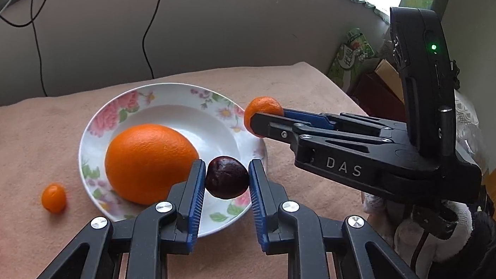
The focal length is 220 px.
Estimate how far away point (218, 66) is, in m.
0.541
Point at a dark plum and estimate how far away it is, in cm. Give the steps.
Pixel: (227, 177)
Endpoints: (224, 199), (231, 157)
Apparent span = √((231 − 224)² + (199 − 157)²) = 43 px
Actual span ≈ 2.3 cm
Distance from the camera = focal length × actual span ÷ apparent span = 220 × 2.3 ÷ 43 = 11.8 cm
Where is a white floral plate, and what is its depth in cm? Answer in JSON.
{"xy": [175, 96], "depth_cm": 25.5}
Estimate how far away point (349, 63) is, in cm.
72.0
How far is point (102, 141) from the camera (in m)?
0.188
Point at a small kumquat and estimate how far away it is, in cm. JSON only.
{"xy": [53, 197], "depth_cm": 13.4}
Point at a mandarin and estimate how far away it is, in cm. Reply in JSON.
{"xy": [261, 108], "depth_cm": 19.0}
